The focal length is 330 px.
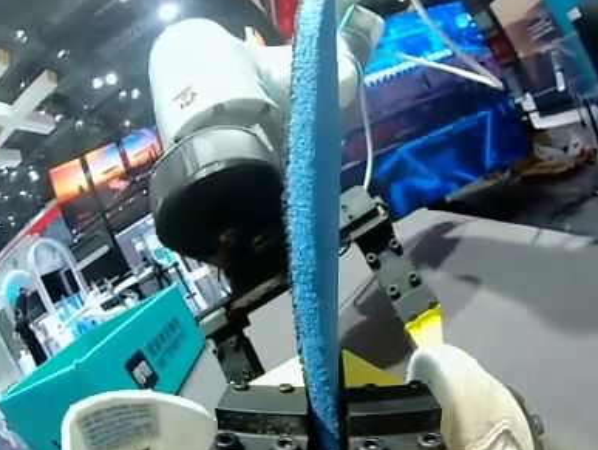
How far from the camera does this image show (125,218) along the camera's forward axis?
5.635 meters

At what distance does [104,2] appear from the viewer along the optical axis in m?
3.254

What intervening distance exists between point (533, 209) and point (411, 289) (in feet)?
9.248

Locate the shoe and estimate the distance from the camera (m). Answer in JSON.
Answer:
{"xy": [485, 436], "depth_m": 0.079}

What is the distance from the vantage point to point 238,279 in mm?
198

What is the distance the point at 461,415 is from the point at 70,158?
7204mm

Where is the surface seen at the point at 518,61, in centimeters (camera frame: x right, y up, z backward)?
(297.2, 235.1, -339.3)

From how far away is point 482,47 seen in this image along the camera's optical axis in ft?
7.242

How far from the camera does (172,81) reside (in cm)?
23.3

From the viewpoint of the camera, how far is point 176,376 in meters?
0.475

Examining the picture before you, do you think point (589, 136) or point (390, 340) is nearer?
point (390, 340)

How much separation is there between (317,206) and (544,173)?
3888 mm

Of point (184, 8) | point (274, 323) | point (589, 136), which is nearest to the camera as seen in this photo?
point (274, 323)

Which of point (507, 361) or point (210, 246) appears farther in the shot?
point (507, 361)

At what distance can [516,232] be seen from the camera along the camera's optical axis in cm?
41.9

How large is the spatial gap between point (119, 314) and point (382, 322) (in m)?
0.590

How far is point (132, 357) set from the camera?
400 mm

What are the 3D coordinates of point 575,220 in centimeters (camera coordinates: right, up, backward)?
(189.0, 4.5, -166.4)
